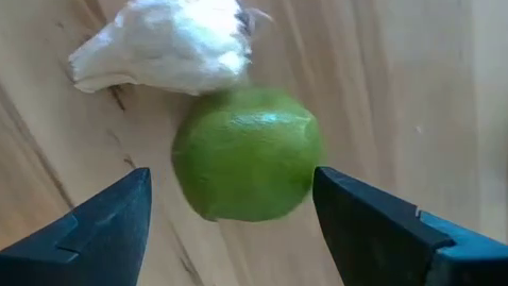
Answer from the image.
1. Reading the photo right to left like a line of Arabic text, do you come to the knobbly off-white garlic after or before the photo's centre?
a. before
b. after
b. after
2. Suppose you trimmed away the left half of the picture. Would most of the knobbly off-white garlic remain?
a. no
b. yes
a. no
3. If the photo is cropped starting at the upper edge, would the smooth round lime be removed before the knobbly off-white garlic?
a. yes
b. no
b. no
